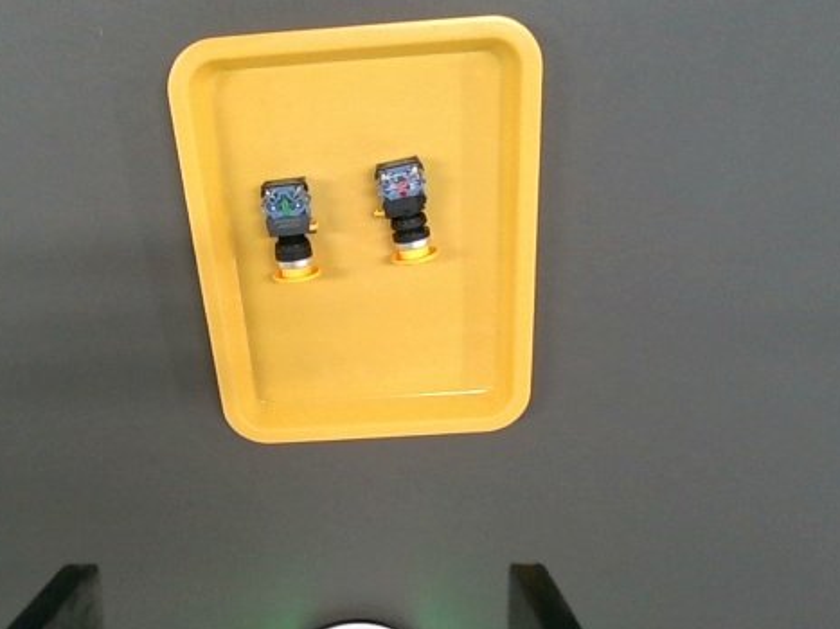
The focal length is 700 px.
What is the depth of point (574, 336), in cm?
59.9
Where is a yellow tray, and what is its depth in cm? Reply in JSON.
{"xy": [375, 349], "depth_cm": 60.9}
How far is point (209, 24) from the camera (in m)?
0.50
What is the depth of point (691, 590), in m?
0.71
